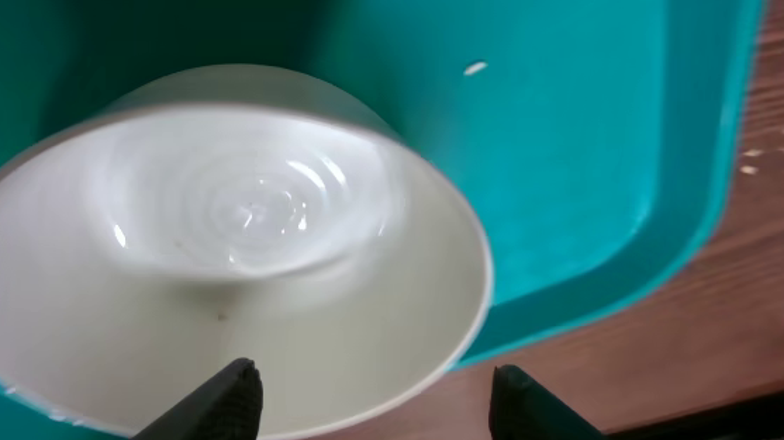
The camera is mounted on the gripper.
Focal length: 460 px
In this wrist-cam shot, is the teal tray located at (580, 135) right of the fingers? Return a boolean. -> True
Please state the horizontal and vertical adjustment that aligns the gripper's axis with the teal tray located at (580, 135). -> Right 7 centimetres, up 3 centimetres
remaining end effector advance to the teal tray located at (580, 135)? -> 8 centimetres
